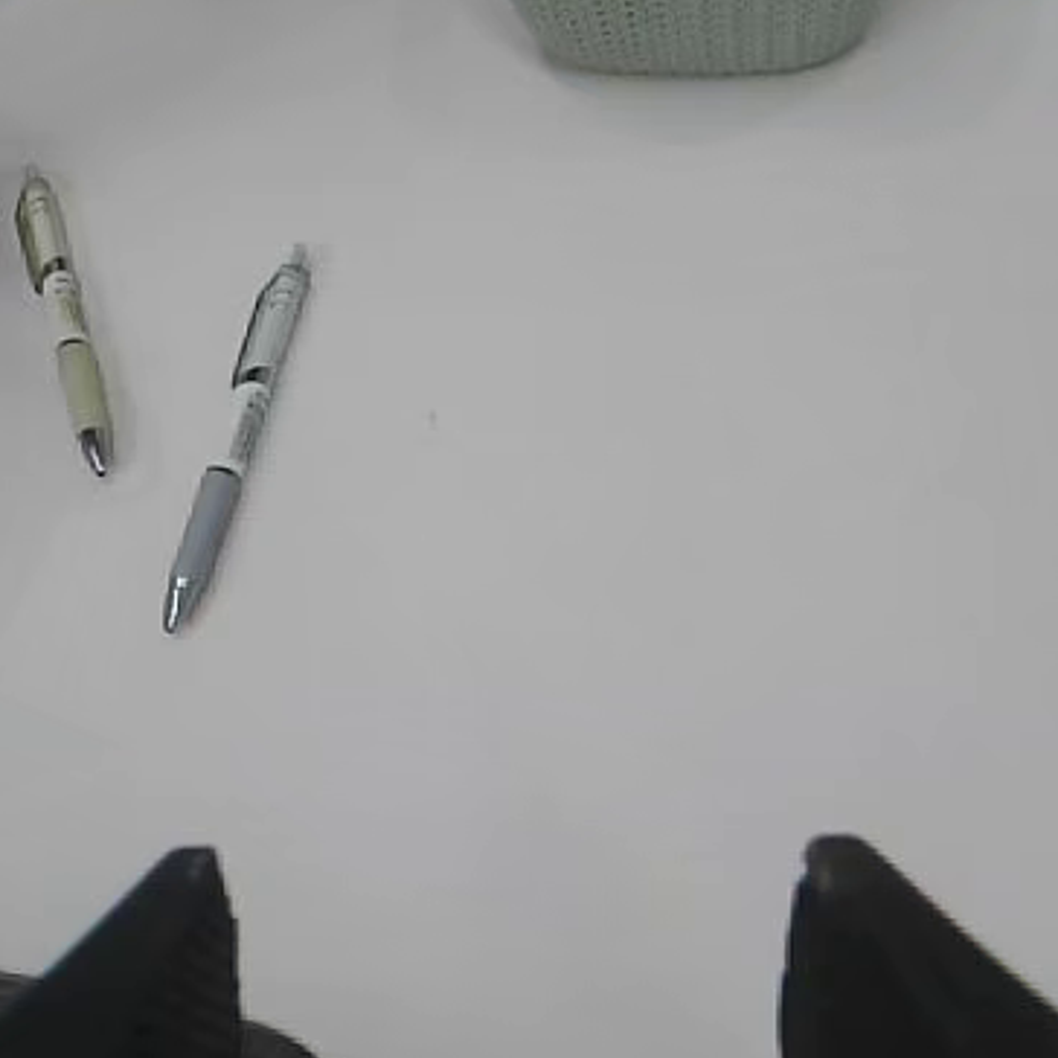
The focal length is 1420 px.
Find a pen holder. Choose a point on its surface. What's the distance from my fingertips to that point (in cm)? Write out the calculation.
Where the fingertips would meet: pixel (500, 884), depth ≈ 12.1 cm
Pen holder: pixel (614, 7), depth ≈ 47.9 cm
Ahead = object depth - fingertip depth = 47.9 - 12.1 = 35.8 cm
Right of the fingertips ≈ 3.5 cm
Down from the fingertips ≈ -21.9 cm
Distance = √(ahead² + right² + down²) = √(35.8² + 3.5² + (-21.9)²) = 42.1 cm
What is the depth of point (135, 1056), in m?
0.090
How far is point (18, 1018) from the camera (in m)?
0.089
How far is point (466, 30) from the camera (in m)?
0.542
